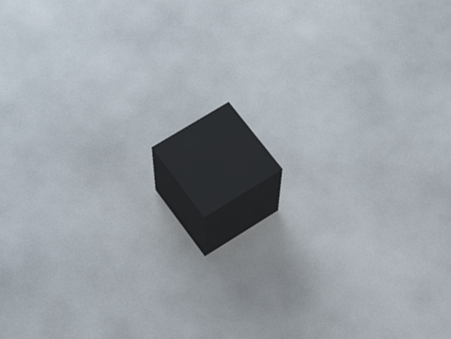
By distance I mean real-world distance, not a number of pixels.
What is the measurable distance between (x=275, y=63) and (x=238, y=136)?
0.091m

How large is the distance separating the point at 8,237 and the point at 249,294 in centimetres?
13.0

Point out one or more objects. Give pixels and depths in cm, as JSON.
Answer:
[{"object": "block", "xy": [216, 178], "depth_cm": 61.0}]

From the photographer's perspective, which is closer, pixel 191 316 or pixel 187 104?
pixel 191 316

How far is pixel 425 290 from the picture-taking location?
634 mm

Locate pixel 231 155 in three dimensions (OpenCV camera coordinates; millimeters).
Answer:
(3, -7, 616)

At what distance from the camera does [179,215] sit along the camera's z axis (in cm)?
64.3

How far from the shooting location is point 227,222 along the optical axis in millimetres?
624

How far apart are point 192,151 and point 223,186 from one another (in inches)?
0.98

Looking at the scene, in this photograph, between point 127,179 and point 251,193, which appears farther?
point 127,179

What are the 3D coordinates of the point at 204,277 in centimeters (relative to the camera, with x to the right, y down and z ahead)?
(-1.1, 5.6, 63.6)

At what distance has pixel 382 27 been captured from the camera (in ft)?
2.328

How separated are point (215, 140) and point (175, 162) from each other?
2.4cm

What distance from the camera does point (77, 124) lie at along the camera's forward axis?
0.678 metres

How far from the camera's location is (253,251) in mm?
643

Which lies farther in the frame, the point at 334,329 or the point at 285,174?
the point at 285,174

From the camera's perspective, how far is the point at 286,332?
2.042 ft

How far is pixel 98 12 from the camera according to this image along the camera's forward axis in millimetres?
713
